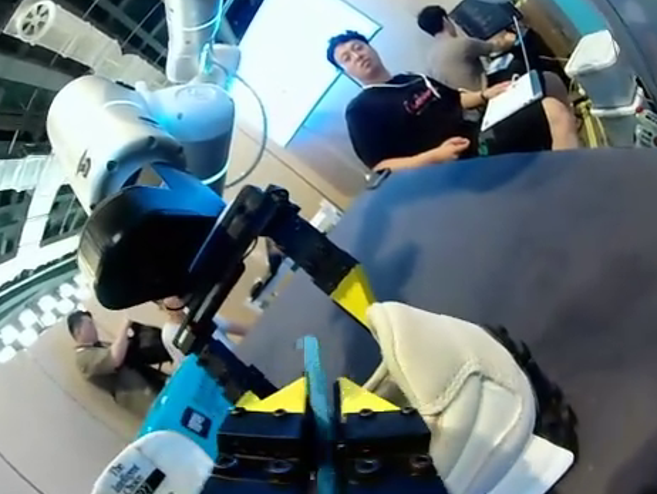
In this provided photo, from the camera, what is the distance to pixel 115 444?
123.0cm

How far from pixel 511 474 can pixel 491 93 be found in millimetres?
1371

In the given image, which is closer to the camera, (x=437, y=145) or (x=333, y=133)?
(x=437, y=145)

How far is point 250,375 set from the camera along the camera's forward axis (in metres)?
0.189

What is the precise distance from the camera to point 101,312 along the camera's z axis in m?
2.015

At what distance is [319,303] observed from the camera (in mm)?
582

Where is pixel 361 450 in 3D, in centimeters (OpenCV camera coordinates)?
(0.9, 5.5, 6.8)

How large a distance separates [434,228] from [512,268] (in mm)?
178

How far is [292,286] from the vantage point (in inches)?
35.48

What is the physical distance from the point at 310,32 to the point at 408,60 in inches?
28.90

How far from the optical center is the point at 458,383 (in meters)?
0.089

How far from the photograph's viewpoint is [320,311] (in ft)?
1.807

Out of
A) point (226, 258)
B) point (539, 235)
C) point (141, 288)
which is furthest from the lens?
point (539, 235)

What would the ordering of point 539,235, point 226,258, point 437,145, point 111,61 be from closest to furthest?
point 226,258
point 539,235
point 437,145
point 111,61

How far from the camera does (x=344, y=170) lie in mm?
2118

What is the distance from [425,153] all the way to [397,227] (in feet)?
2.146

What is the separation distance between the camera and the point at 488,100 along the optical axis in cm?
107.4

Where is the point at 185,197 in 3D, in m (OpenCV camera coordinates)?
(-0.086, -0.031, 0.166)

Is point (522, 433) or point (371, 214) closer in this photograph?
point (522, 433)

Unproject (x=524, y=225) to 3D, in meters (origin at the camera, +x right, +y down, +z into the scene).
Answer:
(0.183, -0.022, 0.239)

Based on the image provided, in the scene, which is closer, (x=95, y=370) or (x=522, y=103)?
(x=522, y=103)

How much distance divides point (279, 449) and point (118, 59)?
21.685 feet

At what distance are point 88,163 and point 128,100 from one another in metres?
0.082
